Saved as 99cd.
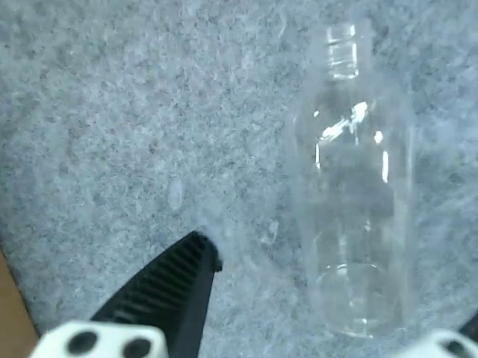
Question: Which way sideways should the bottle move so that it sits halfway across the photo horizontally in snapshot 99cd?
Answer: left

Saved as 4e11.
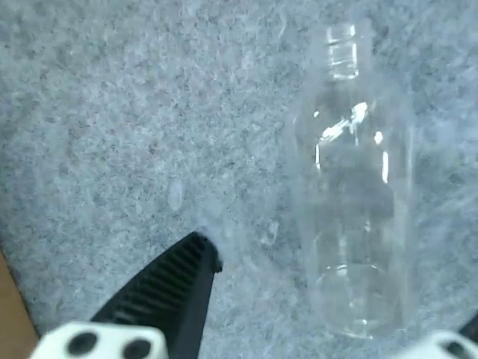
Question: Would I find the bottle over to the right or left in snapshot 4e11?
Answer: right

